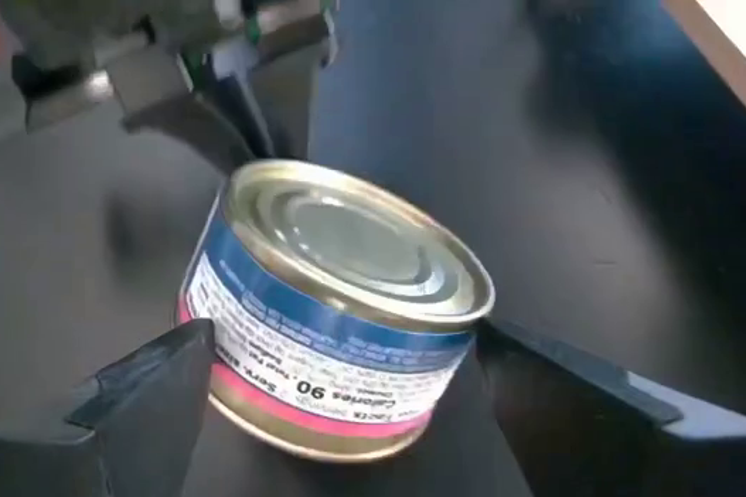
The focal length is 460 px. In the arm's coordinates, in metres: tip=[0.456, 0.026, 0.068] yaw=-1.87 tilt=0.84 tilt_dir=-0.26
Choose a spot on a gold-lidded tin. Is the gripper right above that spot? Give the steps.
Gold-lidded tin: at (341, 289)
Where the gripper would land: (351, 334)
Error right in the image ≈ -0.003 m
Error up in the image ≈ 0.003 m
Image right, in the arm's axes = (cos(yaw), sin(yaw)) = (cos(-1.87), sin(-1.87)) = (-0.295, -0.956)
Image up, in the arm's axes = (-sin(yaw), cos(yaw)) = (0.956, -0.295)
Move = error right * image right + error up * image up = -0.003 * (-0.295, -0.956) + 0.003 * (0.956, -0.295) = (0.004, 0.002) m
Goal = tip + move = (0.456, 0.026) + (0.004, 0.002) = (0.460, 0.028) m
Length of the move = sqrt(0.004^2 + 0.002^2) = 0.004 m
Lined up (within 0.02 m)? 0.004 < 0.02, so yes
